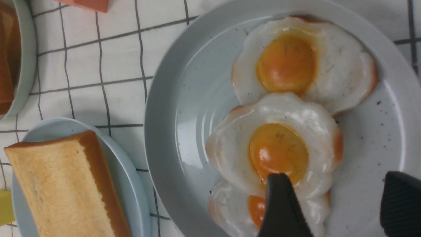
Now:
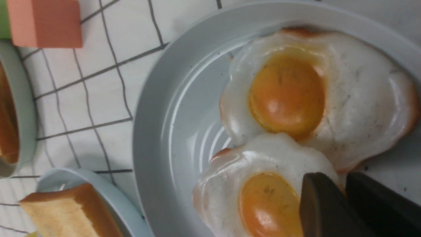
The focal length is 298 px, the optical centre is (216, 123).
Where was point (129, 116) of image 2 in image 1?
[142, 75]
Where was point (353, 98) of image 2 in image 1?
[334, 68]
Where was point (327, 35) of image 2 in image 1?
[322, 23]
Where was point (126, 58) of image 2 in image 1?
[150, 25]
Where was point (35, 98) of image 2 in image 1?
[39, 54]
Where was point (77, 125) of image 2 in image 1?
[83, 82]
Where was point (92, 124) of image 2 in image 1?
[101, 81]
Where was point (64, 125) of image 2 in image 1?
[68, 81]
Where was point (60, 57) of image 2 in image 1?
[79, 18]
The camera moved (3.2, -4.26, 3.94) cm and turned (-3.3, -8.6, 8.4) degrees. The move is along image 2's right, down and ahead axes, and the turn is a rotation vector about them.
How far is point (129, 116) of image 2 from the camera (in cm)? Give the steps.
Same point in image 1: (142, 75)
Lens distortion: small
Without the rotation = (142, 75) rotated by (3.3, 8.6, -8.4) degrees = (180, 67)
Shift in x = 180 - 129 = 51 px
Pixels from centre = 180 - 216 = -36 px
Depth = (focal length × move right - pixels from centre × move ahead) / shift = (298 × 3.2 - (-36) × 3.94) / 51 = (953.6 - (-141.84)) / 51 = 1095.44 / 51 = 21.5 cm
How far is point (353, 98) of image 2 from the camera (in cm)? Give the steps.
Same point in image 1: (334, 68)
Lens distortion: small
Without the rotation = (334, 68) rotated by (3.3, 8.6, -8.4) degrees = (380, 24)
Shift in y = 24 - 98 = -74 px
Pixels from centre = 24 - 123 = -99 px
Depth = (focal length × move down - pixels from centre × move ahead) / shift = (298 × (-4.26) - (-99) × 3.94) / (-74) = (-1269.48 - (-390.06)) / (-74) = -879.42 / (-74) = 11.9 cm
